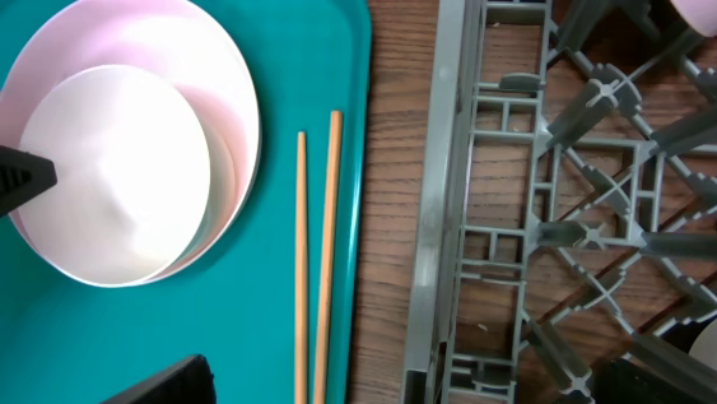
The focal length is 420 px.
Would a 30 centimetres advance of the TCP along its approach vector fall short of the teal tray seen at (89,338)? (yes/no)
No

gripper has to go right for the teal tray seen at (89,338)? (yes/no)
No

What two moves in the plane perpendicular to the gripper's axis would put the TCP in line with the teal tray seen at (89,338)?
Left by 21.3 centimetres, down by 11.2 centimetres

